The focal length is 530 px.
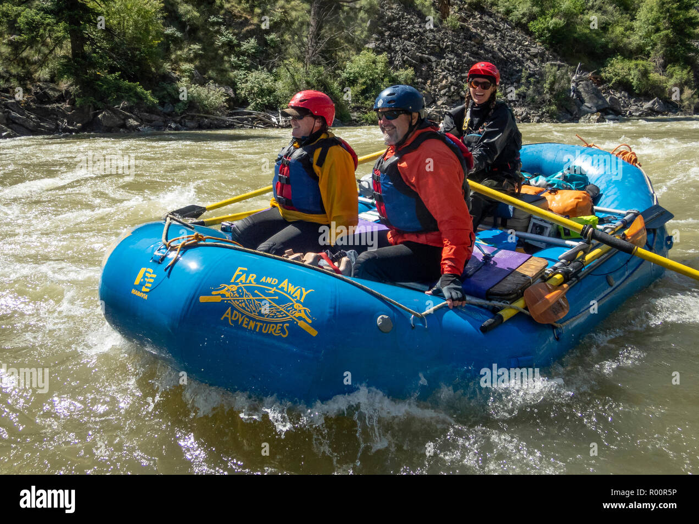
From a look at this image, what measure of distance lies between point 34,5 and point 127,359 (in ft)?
47.7

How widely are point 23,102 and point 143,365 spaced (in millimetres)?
12527

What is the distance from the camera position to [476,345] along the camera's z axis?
2.83m

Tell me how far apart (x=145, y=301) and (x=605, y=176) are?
4.43 meters

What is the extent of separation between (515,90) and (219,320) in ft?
65.9

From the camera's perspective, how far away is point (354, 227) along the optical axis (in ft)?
10.8

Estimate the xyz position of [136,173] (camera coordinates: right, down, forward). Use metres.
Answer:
(-3.49, -1.45, 8.73)

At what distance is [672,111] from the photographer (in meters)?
22.2

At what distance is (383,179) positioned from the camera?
120 inches

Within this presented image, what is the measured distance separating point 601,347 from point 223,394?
2.66m

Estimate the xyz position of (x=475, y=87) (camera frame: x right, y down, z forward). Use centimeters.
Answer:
(100, -138, 422)

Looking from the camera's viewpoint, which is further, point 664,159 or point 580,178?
point 664,159

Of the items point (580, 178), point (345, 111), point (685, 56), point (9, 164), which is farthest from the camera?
point (685, 56)

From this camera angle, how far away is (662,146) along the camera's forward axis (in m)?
11.2

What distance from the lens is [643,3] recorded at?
27.9m

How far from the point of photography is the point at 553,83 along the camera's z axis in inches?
781

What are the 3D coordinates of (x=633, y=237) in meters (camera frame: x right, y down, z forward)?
(2.14, -0.19, 4.03)

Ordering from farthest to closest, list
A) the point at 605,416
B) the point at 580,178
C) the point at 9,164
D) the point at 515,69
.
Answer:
the point at 515,69
the point at 9,164
the point at 580,178
the point at 605,416

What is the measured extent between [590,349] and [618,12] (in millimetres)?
30091

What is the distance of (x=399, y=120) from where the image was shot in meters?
2.95

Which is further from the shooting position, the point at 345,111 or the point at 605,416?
the point at 345,111

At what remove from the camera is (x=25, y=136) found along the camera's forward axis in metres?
12.4

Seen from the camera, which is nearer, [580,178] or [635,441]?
[635,441]
